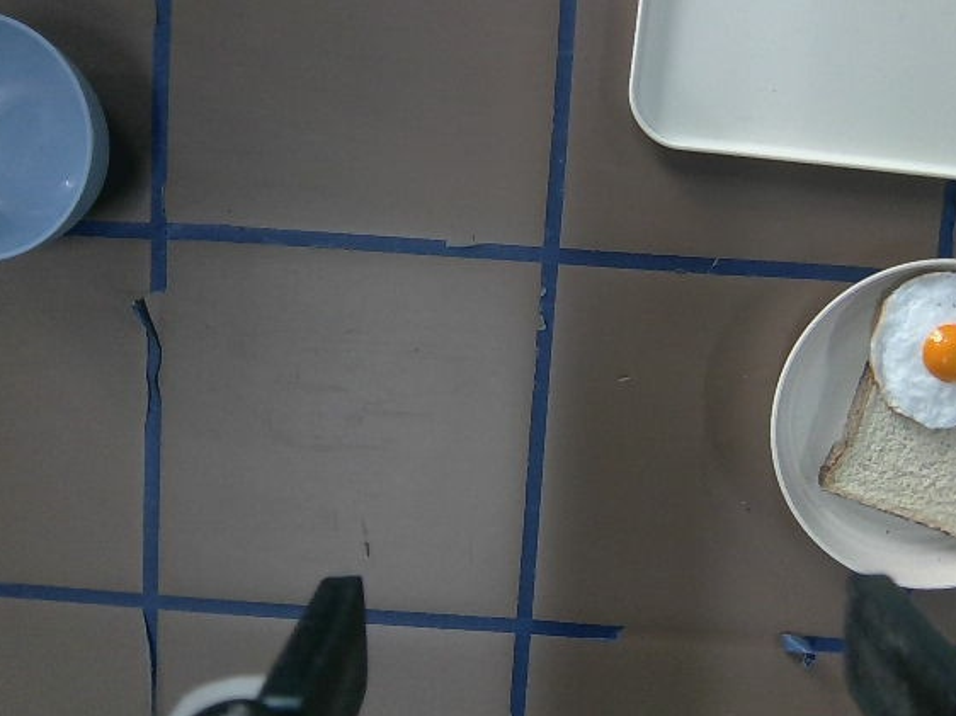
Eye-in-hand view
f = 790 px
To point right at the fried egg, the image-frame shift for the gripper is up.
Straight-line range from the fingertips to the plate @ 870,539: 386 millimetres.
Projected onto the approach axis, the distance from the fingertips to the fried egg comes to 293 millimetres.
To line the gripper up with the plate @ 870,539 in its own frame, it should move 193 millimetres right and 117 millimetres down.
